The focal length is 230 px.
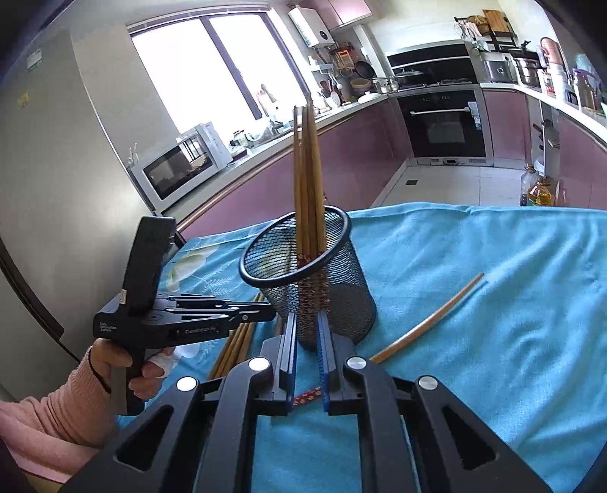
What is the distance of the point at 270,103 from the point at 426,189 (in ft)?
4.516

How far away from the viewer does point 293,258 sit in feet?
0.692

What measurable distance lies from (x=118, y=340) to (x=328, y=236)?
19.9cm

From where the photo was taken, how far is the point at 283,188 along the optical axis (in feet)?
3.369

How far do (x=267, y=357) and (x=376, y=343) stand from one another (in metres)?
0.122

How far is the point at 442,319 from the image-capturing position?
6.52 inches

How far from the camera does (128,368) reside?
160 mm

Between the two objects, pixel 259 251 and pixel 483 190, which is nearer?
pixel 259 251

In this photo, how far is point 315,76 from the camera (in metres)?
1.730

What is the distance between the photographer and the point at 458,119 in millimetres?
1417

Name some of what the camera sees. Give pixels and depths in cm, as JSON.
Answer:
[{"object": "red-patterned chopstick", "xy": [429, 322], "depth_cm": 16.9}]

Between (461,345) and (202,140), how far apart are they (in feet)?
3.516

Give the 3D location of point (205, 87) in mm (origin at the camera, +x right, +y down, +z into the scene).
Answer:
(-721, -1273, 1227)

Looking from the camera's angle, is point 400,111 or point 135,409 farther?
point 400,111

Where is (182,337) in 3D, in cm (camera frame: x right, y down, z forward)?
(-9.5, 5.8, 15.7)

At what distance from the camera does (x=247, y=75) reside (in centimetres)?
144.2

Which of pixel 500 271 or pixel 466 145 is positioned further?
pixel 466 145

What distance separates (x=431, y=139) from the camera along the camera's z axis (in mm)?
1746
